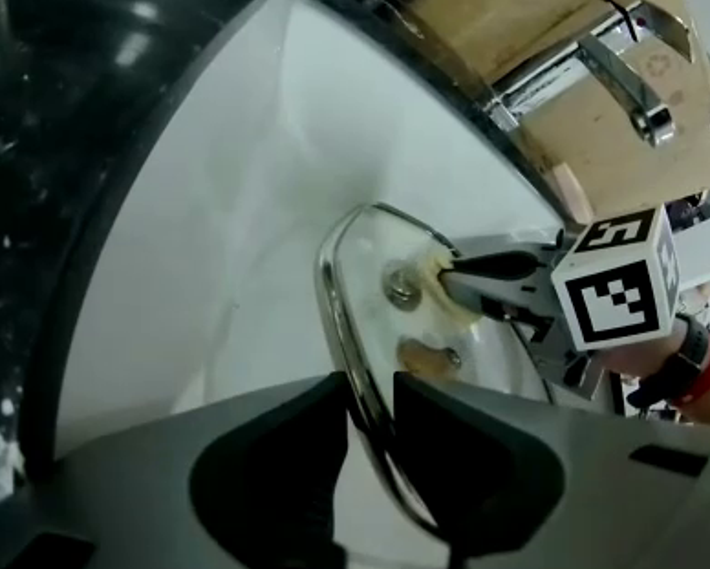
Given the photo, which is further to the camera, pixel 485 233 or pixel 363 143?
pixel 485 233

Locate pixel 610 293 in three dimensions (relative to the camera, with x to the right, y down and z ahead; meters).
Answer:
(0.151, 0.011, 0.130)

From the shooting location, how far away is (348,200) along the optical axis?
0.26 meters

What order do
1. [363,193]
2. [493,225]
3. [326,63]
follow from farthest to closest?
1. [493,225]
2. [363,193]
3. [326,63]

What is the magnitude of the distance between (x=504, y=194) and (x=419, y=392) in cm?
26.3

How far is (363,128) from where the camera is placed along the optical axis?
0.656 ft

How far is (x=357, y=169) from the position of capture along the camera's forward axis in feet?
0.77

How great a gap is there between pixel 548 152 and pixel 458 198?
19.0 centimetres

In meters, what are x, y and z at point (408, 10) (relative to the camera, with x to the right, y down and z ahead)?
(0.047, -0.243, 0.172)

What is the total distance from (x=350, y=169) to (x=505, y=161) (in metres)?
0.15

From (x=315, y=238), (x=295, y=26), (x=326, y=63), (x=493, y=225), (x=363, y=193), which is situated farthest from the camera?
(x=493, y=225)

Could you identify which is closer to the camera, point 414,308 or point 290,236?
point 290,236

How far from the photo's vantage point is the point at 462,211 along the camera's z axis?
0.956 ft

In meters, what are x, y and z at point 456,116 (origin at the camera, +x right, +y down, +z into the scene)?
(0.083, -0.135, 0.189)

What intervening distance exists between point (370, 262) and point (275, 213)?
0.12 metres

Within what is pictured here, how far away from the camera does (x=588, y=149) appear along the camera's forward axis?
288mm

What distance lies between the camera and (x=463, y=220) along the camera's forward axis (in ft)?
1.00

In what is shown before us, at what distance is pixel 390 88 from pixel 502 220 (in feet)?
0.71

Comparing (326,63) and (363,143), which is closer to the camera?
(326,63)

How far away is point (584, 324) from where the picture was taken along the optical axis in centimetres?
14.8

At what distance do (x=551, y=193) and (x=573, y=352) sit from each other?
0.19 metres

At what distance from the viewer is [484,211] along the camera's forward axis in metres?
0.29

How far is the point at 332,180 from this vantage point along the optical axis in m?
0.24
